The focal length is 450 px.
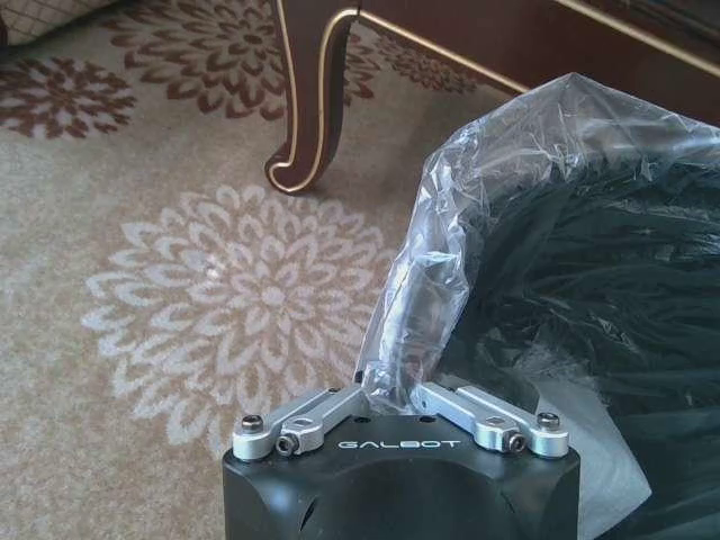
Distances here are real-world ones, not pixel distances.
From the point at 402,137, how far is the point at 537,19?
0.49 meters

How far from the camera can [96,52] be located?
80.0 cm

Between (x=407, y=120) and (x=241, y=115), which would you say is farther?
(x=407, y=120)

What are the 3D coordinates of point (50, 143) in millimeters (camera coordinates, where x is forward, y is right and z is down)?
(656, -468, -199)

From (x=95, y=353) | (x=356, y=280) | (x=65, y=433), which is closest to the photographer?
(x=65, y=433)

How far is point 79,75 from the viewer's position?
0.75 m

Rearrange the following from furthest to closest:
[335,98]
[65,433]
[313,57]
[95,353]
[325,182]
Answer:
[325,182], [335,98], [313,57], [95,353], [65,433]

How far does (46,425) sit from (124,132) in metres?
0.47

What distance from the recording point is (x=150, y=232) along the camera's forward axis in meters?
0.61

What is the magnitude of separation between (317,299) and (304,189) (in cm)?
19.6

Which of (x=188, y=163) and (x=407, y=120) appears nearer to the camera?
(x=188, y=163)

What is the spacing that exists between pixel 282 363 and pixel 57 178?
0.42 metres

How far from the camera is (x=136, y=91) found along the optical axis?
77.1cm

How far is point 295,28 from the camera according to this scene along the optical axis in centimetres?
52.7

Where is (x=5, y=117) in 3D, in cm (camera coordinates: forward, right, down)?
(66.0, -53.8, -23.9)

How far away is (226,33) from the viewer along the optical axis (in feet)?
3.12

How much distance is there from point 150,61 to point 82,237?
0.43 m

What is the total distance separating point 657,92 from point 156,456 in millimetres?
629

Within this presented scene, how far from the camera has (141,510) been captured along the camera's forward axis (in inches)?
16.96

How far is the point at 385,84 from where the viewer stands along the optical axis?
1005 millimetres

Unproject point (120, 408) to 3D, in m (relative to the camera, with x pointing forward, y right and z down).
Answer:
(0.477, -0.262, 0.144)

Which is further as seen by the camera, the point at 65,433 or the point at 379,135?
the point at 379,135

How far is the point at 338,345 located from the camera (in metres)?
0.59
